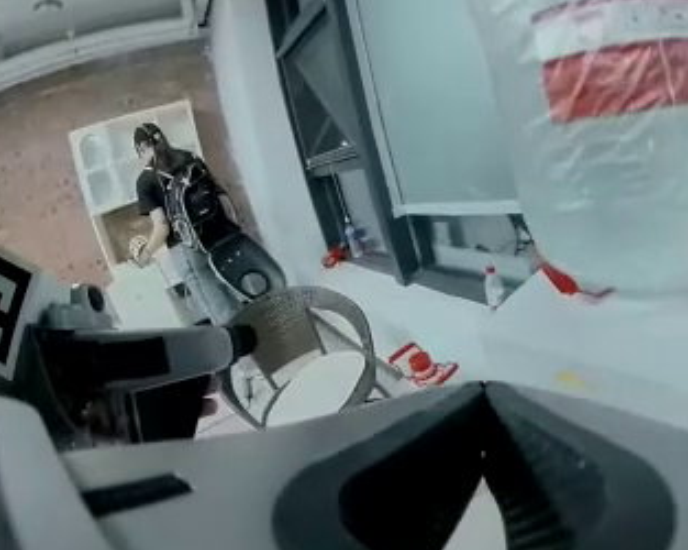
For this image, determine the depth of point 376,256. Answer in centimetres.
approximately 220.6 cm

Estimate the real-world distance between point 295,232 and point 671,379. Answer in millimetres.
approximately 2496 mm

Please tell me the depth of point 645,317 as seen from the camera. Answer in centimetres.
approximately 24.8 cm

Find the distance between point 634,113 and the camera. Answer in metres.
approximately 0.164 m

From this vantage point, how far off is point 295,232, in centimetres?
approximately 257.3 cm

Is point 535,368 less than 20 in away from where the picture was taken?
yes

